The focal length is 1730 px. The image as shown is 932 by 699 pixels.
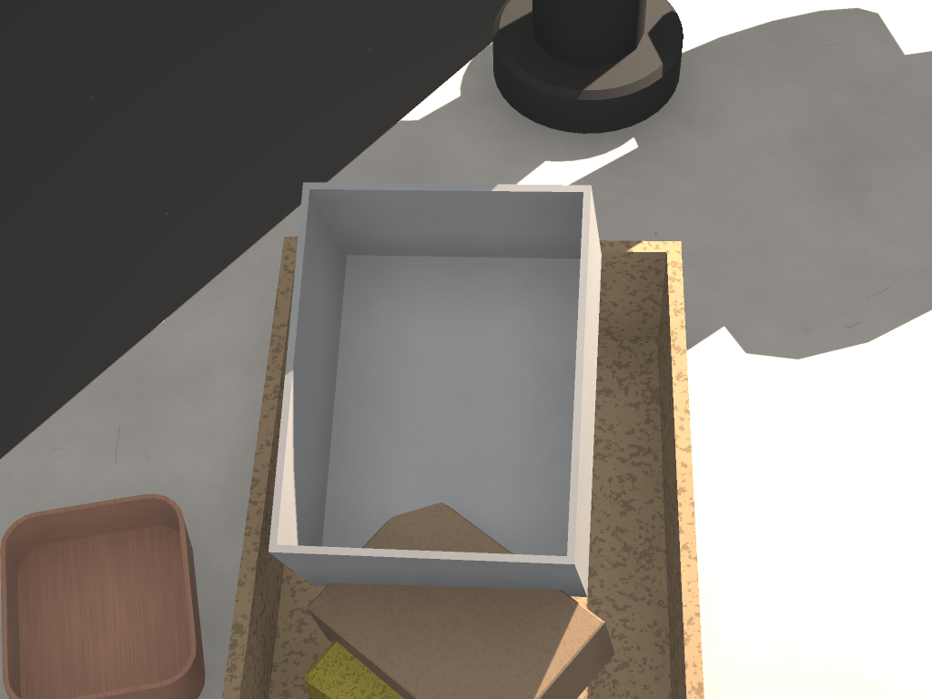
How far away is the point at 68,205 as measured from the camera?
2.188 m

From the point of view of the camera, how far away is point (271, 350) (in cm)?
83.0

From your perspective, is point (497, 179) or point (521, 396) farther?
point (497, 179)

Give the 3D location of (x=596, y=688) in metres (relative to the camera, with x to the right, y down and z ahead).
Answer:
(0.060, 0.156, 0.796)

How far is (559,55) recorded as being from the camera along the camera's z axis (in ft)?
3.291

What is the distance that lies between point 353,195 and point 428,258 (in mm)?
81

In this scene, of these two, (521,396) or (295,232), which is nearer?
(521,396)

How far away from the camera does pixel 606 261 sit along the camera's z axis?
0.869 m

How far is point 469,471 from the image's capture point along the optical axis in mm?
788

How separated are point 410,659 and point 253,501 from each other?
0.102 m

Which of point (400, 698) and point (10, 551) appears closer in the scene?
point (400, 698)

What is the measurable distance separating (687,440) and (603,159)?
262 millimetres

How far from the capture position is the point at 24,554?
2.772ft

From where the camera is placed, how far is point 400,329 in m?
0.811

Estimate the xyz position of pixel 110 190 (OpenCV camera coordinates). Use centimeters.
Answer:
(-45.3, -20.2, 220.1)

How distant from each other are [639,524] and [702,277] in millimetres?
166

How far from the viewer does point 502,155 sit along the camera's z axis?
3.309 ft
